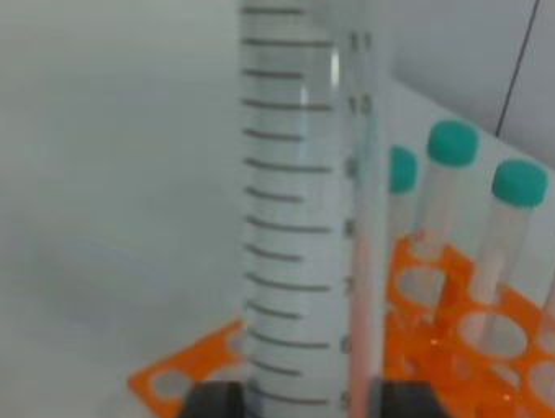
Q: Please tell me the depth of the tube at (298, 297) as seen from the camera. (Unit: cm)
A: About 10.7 cm.
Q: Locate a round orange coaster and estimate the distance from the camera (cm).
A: No round orange coaster in this image.
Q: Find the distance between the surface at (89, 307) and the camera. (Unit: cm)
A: About 48.3 cm.
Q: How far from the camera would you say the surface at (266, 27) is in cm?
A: About 10.2 cm.
